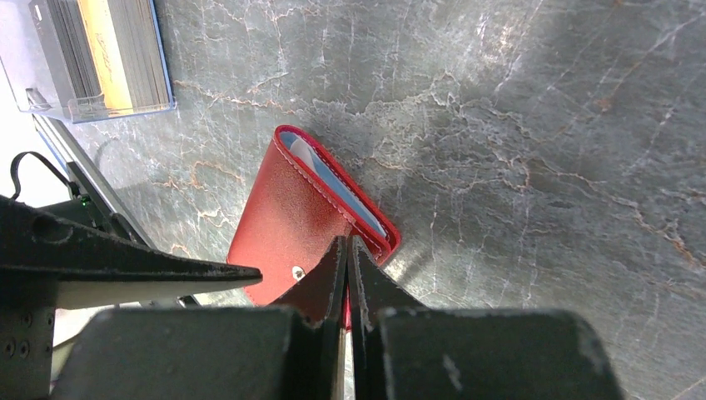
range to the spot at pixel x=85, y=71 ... 29.6 centimetres
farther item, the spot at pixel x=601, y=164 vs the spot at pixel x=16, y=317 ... The spot at pixel x=16, y=317
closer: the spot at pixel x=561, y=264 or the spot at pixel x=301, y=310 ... The spot at pixel x=301, y=310
